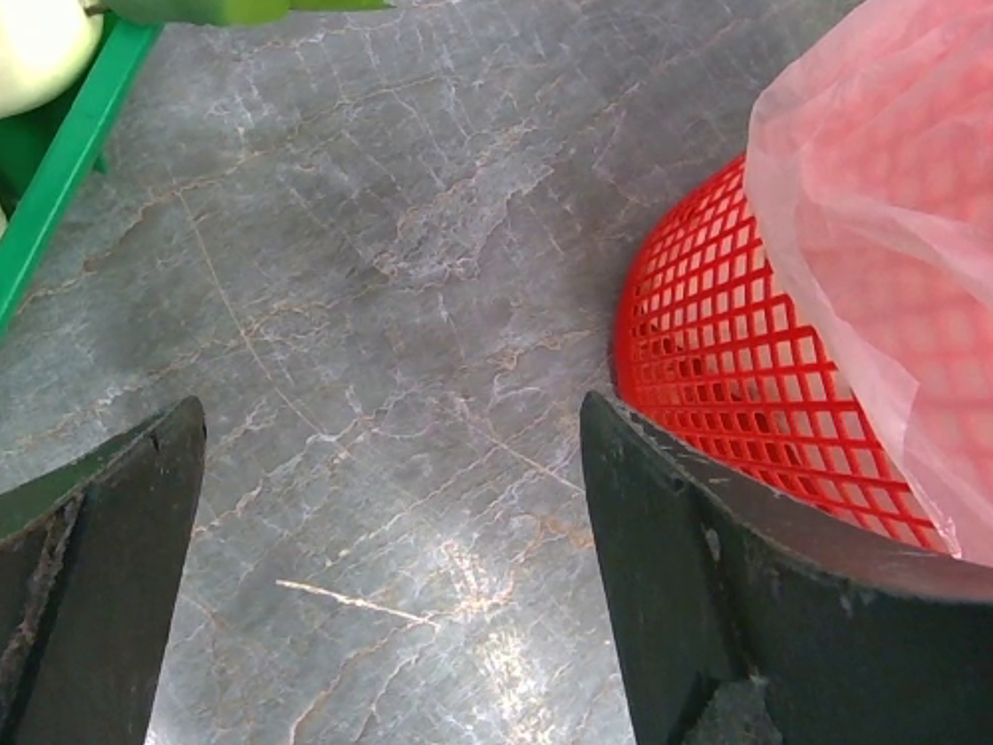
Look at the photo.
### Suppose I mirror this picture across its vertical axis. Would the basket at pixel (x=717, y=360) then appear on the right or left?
left

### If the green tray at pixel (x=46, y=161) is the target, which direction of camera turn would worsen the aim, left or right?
right

